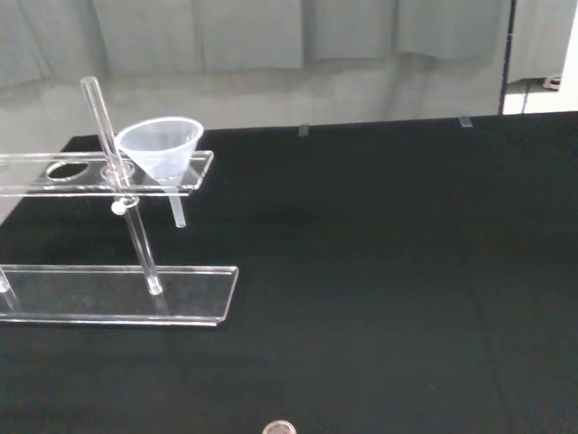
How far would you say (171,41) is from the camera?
1298 mm

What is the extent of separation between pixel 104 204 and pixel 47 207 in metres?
0.10

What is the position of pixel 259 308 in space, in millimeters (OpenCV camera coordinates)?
(-39, 111, 672)

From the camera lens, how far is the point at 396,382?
0.57m

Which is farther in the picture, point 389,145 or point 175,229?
point 389,145

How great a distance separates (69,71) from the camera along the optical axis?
1.34 meters

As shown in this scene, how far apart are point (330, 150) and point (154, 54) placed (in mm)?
589

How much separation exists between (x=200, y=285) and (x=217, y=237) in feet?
0.35

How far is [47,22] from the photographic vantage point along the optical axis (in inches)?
49.42

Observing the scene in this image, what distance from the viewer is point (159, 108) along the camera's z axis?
1.43 m

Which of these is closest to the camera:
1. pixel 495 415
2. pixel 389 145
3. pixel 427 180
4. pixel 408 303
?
pixel 495 415

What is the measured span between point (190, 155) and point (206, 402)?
10.07 inches

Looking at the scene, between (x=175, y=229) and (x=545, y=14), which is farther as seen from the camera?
(x=545, y=14)

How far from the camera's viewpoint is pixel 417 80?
137.0cm

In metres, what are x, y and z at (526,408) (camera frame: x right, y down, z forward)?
(0.225, 0.182, 0.533)

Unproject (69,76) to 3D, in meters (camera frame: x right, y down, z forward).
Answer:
(-0.537, -0.344, 1.350)

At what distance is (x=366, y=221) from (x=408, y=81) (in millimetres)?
694

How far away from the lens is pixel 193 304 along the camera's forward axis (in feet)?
2.25

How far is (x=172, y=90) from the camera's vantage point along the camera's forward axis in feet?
4.57

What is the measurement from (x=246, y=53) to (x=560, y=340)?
38.33 inches

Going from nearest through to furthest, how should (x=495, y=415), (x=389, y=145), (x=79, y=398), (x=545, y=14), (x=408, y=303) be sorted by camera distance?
(x=495, y=415), (x=79, y=398), (x=408, y=303), (x=389, y=145), (x=545, y=14)

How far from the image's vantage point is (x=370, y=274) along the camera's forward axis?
2.318 feet

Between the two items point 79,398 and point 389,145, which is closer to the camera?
point 79,398
